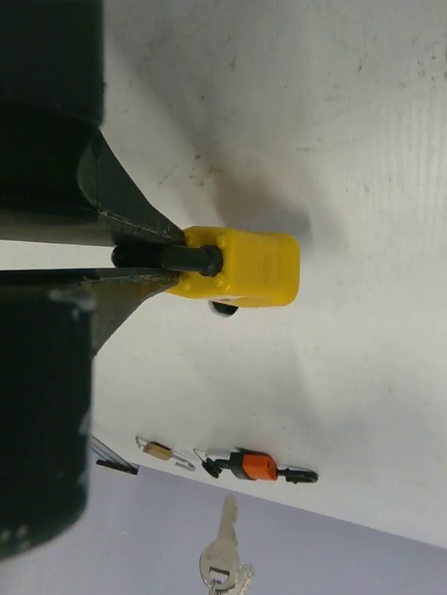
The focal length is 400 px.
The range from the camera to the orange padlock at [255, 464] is 43.9 centimeters.
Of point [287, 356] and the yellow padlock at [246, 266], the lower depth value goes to the yellow padlock at [246, 266].
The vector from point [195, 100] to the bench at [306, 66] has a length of 4.1 centimeters.
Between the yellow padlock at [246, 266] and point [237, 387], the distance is 20.9 centimeters.
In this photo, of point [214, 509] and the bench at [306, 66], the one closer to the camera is the bench at [306, 66].
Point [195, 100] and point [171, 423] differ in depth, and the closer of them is point [195, 100].
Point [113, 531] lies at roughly 71.1 centimeters from the camera.
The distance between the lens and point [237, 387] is 32.9 centimeters.
